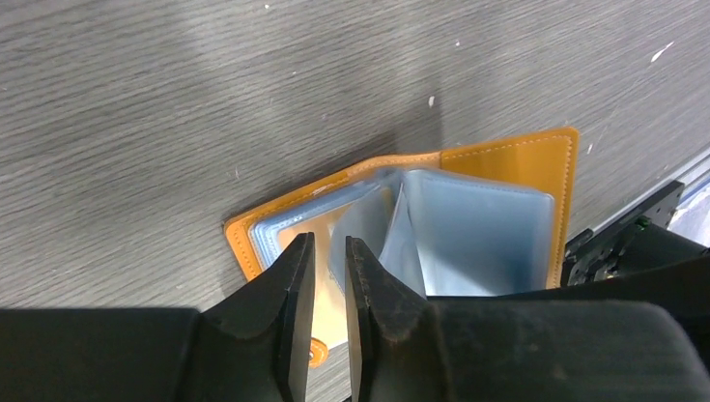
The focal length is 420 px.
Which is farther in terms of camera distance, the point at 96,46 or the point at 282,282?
the point at 96,46

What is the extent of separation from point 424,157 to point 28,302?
162 mm

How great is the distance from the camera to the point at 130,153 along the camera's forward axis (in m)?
0.137

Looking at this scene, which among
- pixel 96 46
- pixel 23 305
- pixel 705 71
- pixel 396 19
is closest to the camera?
pixel 96 46

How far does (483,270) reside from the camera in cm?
19.3

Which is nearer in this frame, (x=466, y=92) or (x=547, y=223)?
(x=547, y=223)

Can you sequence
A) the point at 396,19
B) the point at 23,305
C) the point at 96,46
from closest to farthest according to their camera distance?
the point at 96,46 < the point at 23,305 < the point at 396,19

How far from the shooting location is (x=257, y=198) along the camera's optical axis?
17.5cm

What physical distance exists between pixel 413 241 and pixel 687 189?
0.483 metres

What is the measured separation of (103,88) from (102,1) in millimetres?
25

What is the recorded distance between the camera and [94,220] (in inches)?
5.52

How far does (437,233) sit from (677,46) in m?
0.289

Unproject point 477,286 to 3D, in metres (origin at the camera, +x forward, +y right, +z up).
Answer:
(0.199, 0.057, -0.040)

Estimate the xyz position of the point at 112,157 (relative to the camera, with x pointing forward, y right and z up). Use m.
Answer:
(0.135, -0.081, 0.015)

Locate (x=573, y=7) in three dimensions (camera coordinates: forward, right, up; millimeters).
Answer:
(238, 124, 110)

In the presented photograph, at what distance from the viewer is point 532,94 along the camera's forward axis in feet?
0.831

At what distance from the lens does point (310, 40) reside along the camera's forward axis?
0.515 feet

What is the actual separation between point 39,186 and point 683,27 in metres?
0.424

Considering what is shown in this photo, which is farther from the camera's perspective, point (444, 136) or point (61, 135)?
point (444, 136)

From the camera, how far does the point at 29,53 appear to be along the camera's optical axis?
0.362 ft

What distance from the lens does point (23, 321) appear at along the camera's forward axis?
33 millimetres

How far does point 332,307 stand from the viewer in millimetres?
213

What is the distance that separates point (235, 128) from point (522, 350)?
0.141 m
